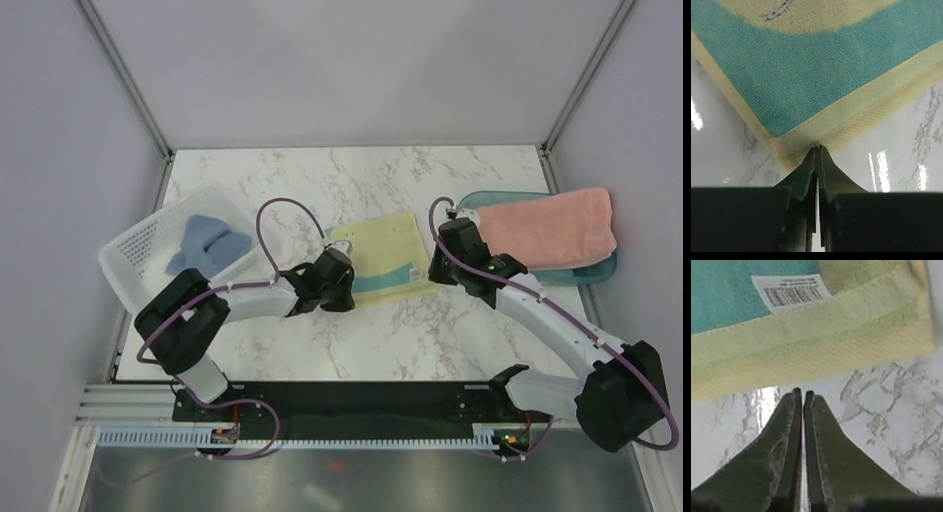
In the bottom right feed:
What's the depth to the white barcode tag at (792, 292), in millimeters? 251
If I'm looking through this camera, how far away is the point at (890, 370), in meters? 0.252
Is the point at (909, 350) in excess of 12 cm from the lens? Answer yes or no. Yes.
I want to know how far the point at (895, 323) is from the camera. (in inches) 9.6
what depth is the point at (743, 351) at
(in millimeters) 266
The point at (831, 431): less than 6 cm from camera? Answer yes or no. No.
